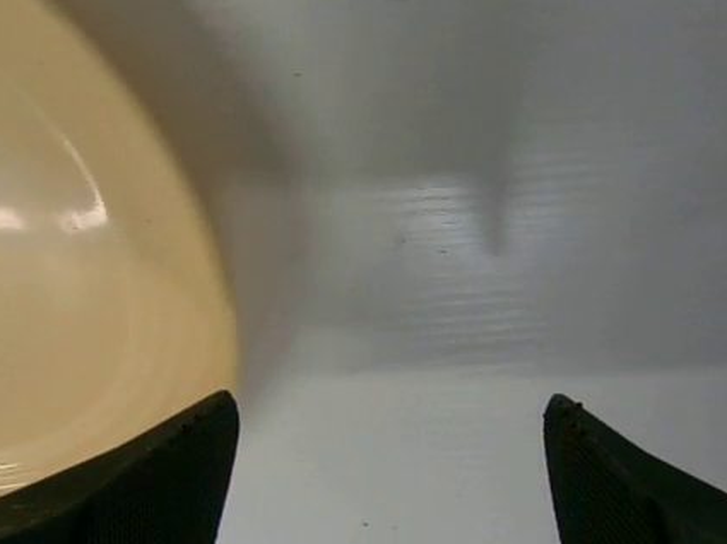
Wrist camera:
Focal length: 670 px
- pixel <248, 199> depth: 15.9 cm
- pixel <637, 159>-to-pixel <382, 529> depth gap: 8.0 cm
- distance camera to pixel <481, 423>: 20.2 cm
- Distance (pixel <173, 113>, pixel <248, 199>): 2.4 cm
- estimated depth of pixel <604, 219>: 16.2 cm
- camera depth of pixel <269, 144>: 15.1 cm
